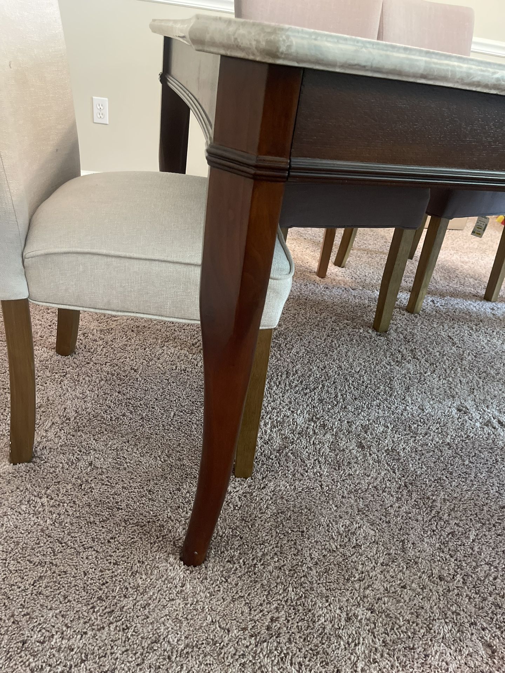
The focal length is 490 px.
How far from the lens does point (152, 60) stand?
2.40 m

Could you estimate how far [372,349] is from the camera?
5.00ft

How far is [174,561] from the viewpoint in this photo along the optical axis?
2.65ft

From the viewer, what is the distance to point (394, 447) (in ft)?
3.72

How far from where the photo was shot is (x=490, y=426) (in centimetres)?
126

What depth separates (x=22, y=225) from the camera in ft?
2.57

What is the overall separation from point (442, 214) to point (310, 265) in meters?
0.65

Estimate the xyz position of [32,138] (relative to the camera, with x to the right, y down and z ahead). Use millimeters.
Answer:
(-375, -336, 840)

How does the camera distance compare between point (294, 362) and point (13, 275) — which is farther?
point (294, 362)

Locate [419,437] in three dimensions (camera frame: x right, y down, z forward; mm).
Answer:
(399, 242, 1177)

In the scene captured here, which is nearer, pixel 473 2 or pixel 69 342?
pixel 69 342

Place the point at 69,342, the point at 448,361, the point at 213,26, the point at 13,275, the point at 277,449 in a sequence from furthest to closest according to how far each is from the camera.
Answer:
the point at 448,361 → the point at 69,342 → the point at 277,449 → the point at 13,275 → the point at 213,26

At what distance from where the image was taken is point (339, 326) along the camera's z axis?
5.35 ft

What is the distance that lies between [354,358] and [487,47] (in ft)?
7.74

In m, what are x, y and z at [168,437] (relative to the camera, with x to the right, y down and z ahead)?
(-0.18, 0.22, 1.06)

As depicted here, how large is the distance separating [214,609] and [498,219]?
3244 mm

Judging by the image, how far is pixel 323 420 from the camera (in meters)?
1.19

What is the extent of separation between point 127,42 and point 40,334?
5.62 ft

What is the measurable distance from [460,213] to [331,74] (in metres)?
1.19

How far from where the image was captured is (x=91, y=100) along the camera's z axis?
8.08 feet

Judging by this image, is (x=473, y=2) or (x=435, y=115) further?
(x=473, y=2)

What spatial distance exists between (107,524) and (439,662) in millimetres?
559

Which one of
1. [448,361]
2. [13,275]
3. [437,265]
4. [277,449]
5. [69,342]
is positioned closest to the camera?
[13,275]
